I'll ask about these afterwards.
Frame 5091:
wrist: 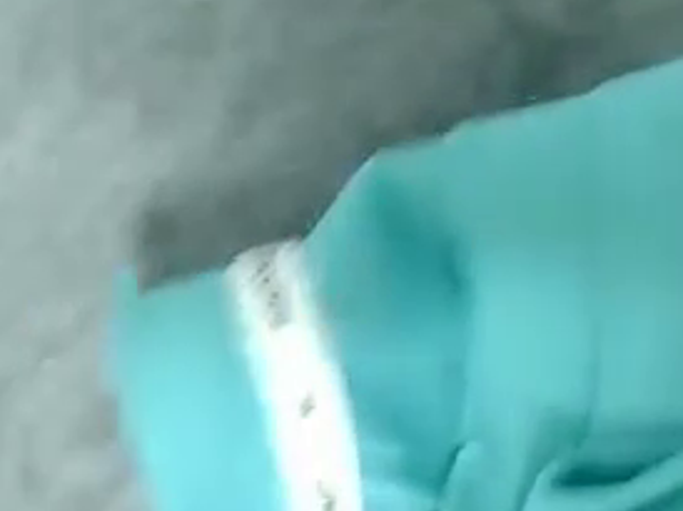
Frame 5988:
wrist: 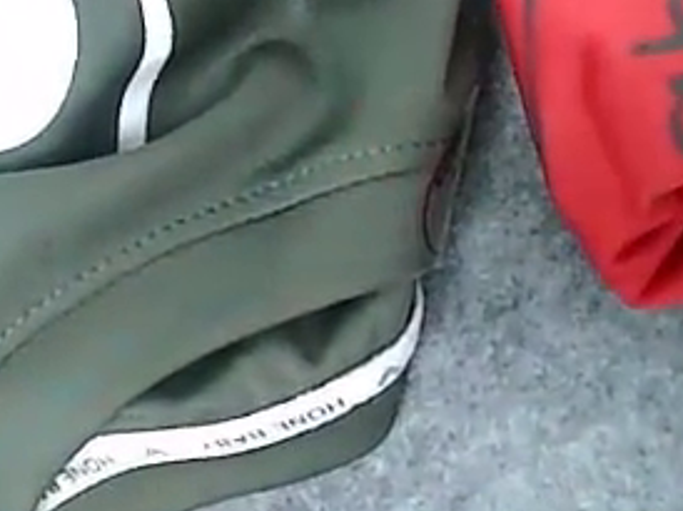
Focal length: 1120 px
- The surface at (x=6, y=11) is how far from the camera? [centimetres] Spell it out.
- Eighteen centimetres
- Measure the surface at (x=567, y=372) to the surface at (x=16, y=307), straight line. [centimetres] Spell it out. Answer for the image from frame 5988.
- Ten centimetres
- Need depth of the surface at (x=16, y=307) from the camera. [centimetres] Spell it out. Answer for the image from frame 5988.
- Nineteen centimetres
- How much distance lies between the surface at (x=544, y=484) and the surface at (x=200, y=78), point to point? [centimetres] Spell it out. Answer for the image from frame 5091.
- Eight centimetres
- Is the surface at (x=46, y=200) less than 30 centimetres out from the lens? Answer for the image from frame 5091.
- Yes
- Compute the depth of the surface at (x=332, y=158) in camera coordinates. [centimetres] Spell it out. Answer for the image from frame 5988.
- Nineteen centimetres
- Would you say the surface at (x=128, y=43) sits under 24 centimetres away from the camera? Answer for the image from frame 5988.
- Yes
